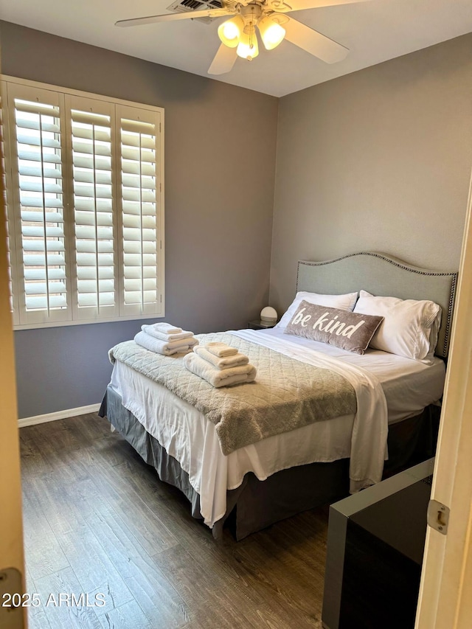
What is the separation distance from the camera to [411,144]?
3219mm

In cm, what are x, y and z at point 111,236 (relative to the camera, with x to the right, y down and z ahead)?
(-100, -63, 343)

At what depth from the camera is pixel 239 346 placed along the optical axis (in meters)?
3.04

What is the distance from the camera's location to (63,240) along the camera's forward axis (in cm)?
322

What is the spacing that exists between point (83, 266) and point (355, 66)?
2.72 meters

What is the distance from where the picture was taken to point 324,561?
2016 mm

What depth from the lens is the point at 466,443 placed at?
2.37ft

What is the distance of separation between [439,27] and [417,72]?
36cm

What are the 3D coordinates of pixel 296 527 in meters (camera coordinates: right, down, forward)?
(0.32, 1.13, 2.25)

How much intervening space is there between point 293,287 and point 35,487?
112 inches

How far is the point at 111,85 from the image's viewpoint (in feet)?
10.9

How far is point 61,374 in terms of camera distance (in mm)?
3416

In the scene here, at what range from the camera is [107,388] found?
3.15 m

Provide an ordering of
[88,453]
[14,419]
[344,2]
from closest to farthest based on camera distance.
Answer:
1. [14,419]
2. [344,2]
3. [88,453]

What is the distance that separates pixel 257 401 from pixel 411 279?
5.86ft

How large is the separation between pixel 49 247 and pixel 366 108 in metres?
2.76

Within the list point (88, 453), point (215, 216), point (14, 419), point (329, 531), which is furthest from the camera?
point (215, 216)

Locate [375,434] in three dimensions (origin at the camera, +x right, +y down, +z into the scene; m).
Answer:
(0.80, 0.69, 2.44)

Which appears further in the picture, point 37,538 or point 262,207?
point 262,207

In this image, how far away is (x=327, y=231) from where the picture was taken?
394cm

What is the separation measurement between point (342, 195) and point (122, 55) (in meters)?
2.13

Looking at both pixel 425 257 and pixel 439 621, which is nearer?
pixel 439 621

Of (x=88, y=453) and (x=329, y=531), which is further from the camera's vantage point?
(x=88, y=453)
